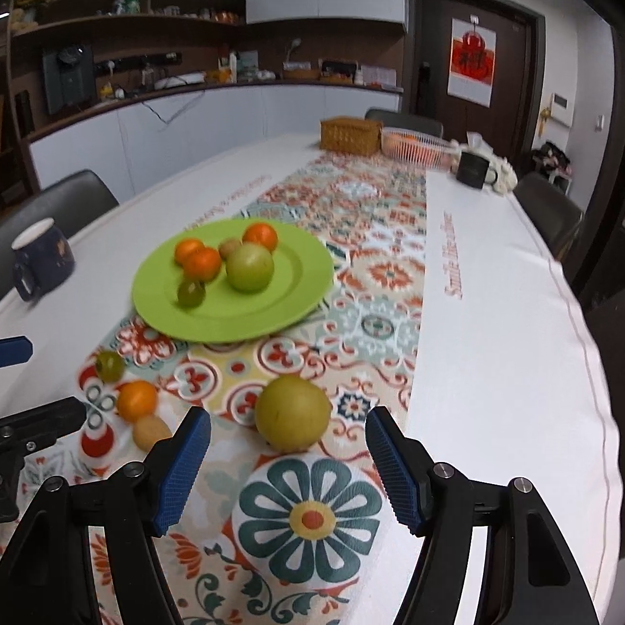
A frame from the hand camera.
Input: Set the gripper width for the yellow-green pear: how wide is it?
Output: 1.8 inches
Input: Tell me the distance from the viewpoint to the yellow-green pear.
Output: 6.6 inches
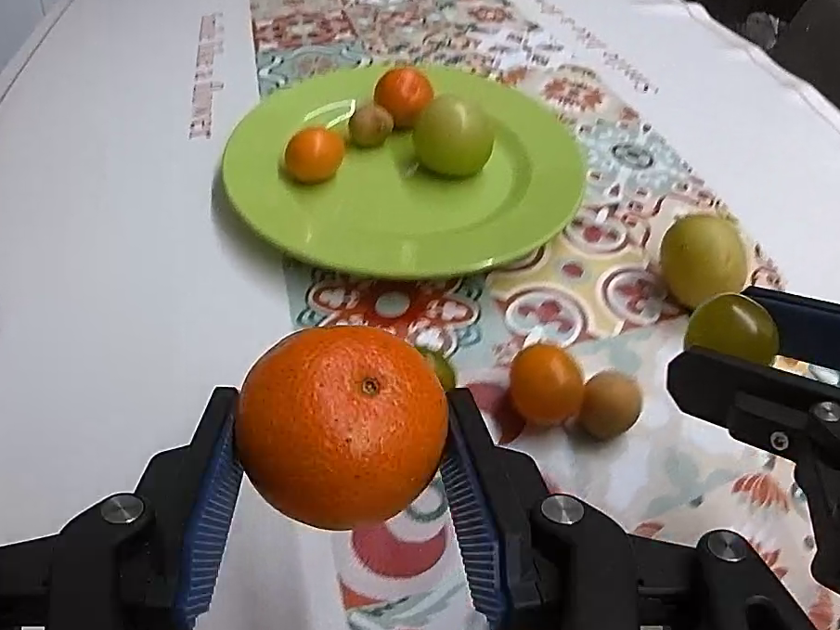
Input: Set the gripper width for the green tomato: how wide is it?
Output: 1.9 inches
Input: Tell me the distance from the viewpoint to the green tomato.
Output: 12.4 inches
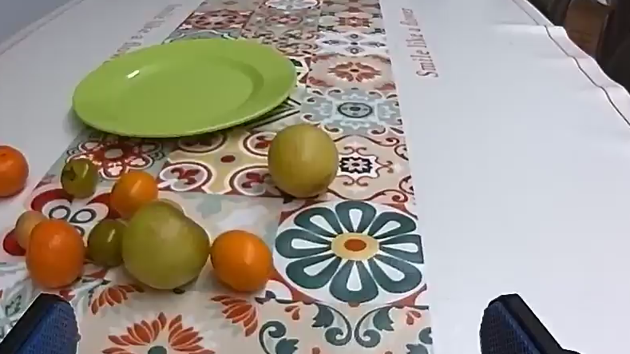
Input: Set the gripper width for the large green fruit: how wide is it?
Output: 1.9 inches
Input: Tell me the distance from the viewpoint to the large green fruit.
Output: 9.9 inches
